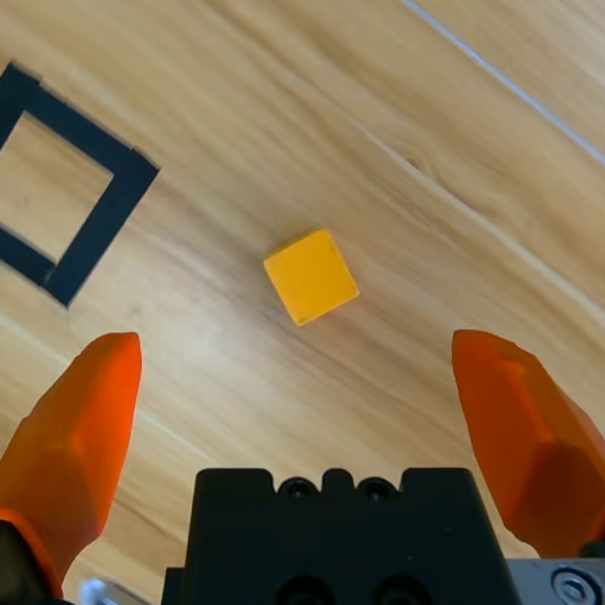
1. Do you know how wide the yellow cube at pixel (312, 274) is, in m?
0.039 m
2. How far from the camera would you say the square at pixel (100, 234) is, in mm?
323 mm
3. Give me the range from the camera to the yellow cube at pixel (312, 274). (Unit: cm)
28.7 cm
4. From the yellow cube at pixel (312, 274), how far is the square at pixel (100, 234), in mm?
131 mm
